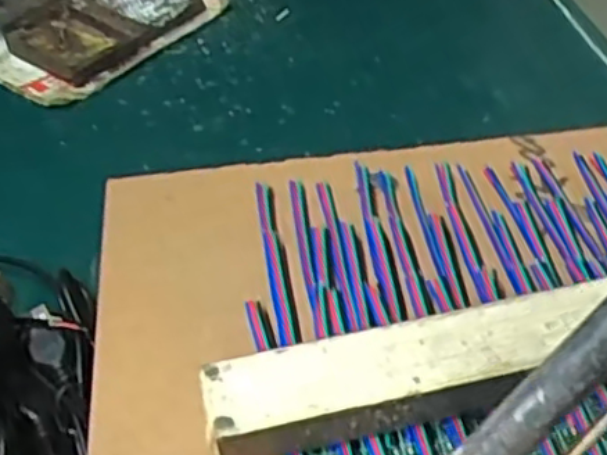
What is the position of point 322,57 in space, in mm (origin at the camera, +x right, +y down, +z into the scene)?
(11, -101, 487)

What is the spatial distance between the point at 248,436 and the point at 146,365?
6.2 centimetres

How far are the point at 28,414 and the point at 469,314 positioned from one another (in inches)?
6.24

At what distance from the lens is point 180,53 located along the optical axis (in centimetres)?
49.6

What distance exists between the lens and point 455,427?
251 millimetres

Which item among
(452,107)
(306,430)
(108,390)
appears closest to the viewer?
(306,430)

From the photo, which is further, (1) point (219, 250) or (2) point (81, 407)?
(1) point (219, 250)

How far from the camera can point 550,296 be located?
262mm

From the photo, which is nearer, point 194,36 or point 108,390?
point 108,390

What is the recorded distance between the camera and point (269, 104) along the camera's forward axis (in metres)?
0.451

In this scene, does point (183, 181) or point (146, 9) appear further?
point (146, 9)

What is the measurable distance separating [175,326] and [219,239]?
47 mm

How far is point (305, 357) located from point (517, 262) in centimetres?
9.6

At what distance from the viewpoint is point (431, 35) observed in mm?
507

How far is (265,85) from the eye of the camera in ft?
1.524

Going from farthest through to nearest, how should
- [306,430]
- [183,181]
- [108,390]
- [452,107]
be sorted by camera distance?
[452,107] → [183,181] → [108,390] → [306,430]

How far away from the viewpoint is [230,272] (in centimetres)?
31.1

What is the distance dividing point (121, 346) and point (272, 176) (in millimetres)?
107

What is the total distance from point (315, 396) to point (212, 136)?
22.7 centimetres

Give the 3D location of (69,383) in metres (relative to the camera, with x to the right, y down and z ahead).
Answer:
(-0.085, 0.057, 0.293)

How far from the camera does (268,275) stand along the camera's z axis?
30.8cm

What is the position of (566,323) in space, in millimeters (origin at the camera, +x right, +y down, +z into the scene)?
(82, 30, 255)

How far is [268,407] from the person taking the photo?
23.4 cm
